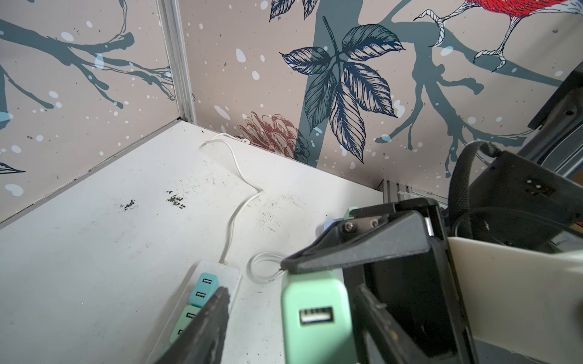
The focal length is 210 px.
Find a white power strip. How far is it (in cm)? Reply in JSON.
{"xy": [227, 274], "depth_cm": 34.9}
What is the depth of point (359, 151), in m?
0.624
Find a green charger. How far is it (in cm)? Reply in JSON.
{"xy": [318, 340], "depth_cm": 7.4}
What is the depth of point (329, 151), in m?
0.661
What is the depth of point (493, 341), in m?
0.102
